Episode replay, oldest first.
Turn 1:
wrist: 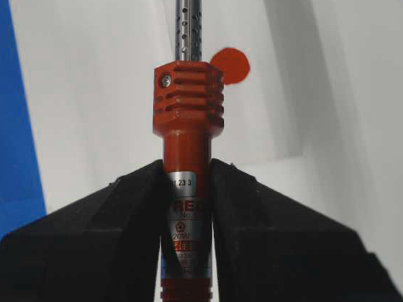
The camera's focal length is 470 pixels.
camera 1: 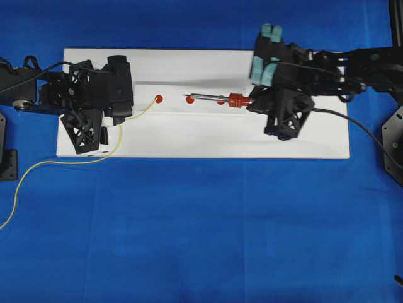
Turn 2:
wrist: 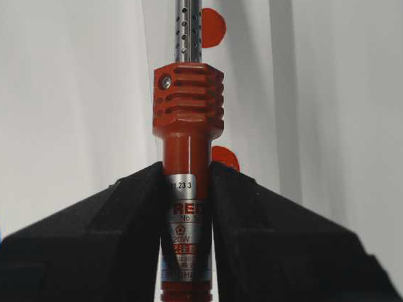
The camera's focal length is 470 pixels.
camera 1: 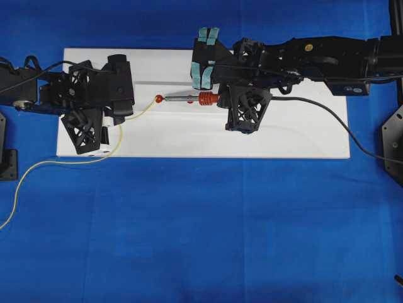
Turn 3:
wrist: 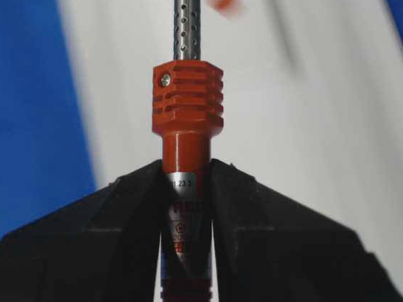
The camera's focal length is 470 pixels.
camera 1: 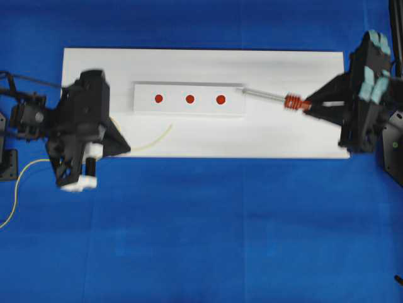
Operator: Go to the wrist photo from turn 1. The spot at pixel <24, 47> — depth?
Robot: I'd estimate 27cm.
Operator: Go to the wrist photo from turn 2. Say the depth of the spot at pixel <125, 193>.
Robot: Around 11cm.
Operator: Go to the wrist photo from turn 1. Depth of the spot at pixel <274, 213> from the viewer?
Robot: 10cm.
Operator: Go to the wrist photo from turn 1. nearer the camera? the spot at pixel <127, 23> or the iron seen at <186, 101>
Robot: It looks like the iron seen at <186, 101> is nearer.
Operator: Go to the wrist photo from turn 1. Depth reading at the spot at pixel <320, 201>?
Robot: 24cm from the camera.
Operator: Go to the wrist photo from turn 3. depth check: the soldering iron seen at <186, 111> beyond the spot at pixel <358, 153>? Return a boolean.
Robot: False
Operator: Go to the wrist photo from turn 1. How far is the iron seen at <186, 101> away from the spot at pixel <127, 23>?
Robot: About 13cm, straight-line.
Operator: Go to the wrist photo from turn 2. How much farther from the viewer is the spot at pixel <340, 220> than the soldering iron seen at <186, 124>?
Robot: About 9cm.
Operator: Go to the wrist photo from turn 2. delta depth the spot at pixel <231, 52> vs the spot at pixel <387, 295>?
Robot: Approximately 14cm.
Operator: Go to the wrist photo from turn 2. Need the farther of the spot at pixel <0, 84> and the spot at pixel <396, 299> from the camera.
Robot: Probably the spot at pixel <0, 84>.
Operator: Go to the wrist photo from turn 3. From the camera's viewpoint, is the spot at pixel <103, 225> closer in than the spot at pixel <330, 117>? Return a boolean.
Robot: True
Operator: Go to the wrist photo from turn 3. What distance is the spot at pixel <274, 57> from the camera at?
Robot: The camera is 32cm from the spot at pixel <274, 57>.
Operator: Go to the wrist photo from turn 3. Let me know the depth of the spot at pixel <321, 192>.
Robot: I'd say 30cm.
